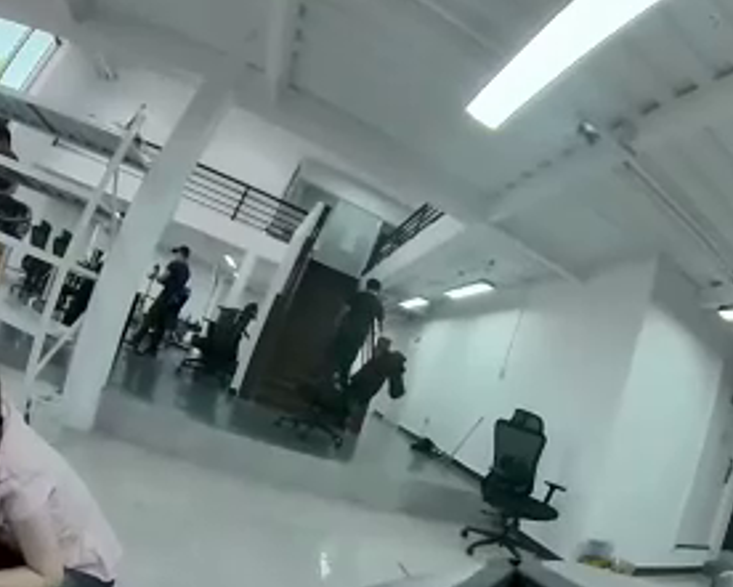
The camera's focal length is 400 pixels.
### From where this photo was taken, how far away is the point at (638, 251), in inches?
113.9 in.

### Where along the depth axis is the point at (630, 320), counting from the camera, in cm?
276.3 cm.

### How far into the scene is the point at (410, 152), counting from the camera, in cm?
331.3 cm.

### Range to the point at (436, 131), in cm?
293.1 cm.

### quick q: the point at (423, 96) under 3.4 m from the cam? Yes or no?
Yes.

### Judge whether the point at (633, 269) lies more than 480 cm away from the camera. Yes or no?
No.

